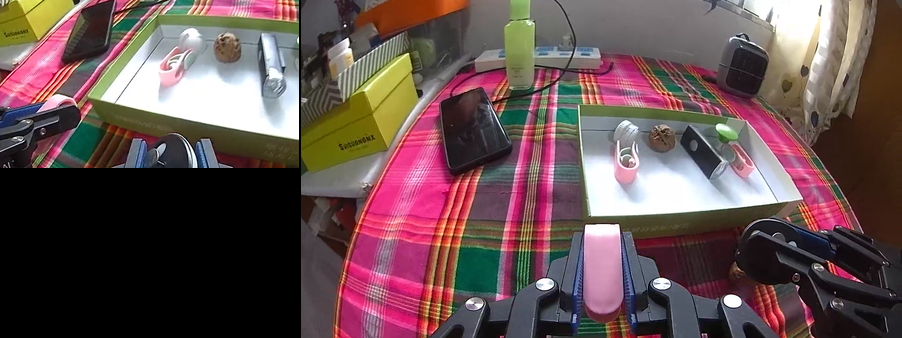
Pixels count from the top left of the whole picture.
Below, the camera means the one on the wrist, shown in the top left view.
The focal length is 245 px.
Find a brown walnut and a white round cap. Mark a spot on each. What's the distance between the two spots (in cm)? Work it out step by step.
Brown walnut: pixel (227, 45), depth ≈ 23.8 cm
White round cap: pixel (192, 39), depth ≈ 26.0 cm
Difference in the image plane ≈ 3.5 cm
Depth difference = 26.0 - 23.8 = 2.2 cm
Straight-line distance = √(difference in the image plane² + depth difference²) = √(3.5² + 2.2²) = 4.1 cm
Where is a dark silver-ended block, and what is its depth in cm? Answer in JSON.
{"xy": [271, 65], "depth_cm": 19.8}
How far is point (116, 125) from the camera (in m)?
0.226
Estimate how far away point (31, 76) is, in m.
0.339
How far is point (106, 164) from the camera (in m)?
0.199
